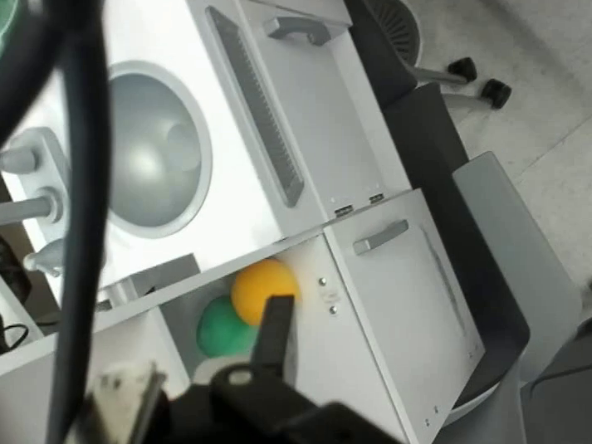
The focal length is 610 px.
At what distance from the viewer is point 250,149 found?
53.7 cm

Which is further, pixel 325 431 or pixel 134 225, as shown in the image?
pixel 134 225

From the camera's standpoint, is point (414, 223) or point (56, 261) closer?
point (56, 261)

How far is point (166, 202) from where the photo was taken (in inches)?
23.47

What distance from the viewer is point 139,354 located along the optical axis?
42.8cm

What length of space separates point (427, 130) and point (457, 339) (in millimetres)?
303

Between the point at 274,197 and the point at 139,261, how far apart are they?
0.17 metres

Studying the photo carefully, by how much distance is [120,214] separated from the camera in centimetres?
62.4

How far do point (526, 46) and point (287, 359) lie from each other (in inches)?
49.90

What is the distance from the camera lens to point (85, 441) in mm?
97

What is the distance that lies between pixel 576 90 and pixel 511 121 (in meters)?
0.14

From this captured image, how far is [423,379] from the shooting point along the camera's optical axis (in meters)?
0.64

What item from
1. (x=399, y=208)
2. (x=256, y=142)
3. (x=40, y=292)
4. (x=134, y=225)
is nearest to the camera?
(x=256, y=142)

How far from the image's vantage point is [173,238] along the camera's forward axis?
59.9 centimetres

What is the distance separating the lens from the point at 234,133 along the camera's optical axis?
0.54m

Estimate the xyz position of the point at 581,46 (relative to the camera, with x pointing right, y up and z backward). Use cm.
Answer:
(56.7, 35.0, -118.1)

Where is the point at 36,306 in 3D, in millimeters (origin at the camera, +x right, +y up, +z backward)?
(-484, -161, -1192)

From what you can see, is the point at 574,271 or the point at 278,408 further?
the point at 574,271

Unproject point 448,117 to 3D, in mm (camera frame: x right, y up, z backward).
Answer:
(221, 151, -870)

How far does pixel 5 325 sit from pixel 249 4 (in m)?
0.81

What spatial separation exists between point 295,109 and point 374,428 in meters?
0.55

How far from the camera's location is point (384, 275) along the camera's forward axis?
2.143 feet

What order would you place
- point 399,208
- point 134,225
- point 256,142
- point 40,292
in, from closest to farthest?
1. point 256,142
2. point 134,225
3. point 399,208
4. point 40,292
